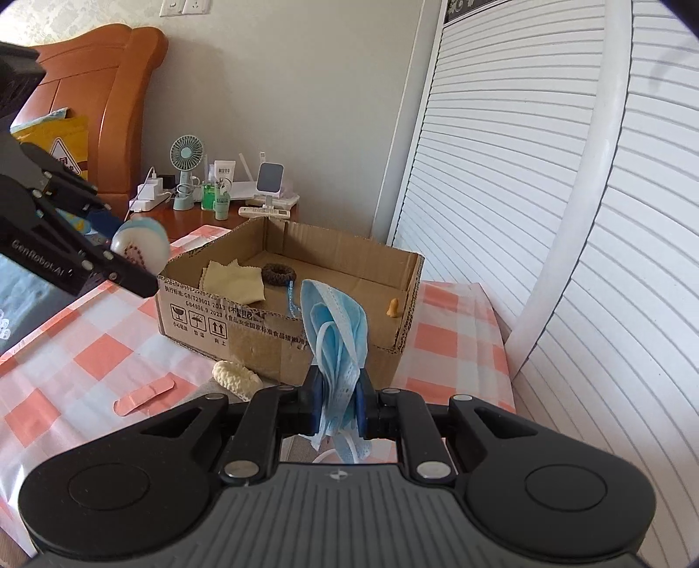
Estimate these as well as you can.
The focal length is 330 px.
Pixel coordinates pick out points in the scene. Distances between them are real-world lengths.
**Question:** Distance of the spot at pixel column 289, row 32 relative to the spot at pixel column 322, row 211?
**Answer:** 62.3 cm

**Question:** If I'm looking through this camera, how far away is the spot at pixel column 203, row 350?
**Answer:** 30.3 cm

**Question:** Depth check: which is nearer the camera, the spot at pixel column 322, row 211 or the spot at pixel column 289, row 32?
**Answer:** the spot at pixel column 289, row 32

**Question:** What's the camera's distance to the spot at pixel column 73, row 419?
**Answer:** 20.0 cm

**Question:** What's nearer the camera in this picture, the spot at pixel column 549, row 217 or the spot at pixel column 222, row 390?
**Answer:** the spot at pixel column 222, row 390

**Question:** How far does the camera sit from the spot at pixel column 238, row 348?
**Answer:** 28.5 cm

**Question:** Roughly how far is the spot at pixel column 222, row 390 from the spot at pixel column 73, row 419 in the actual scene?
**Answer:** 14.9 cm

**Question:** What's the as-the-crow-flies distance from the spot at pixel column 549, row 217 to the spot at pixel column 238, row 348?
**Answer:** 44.1 cm

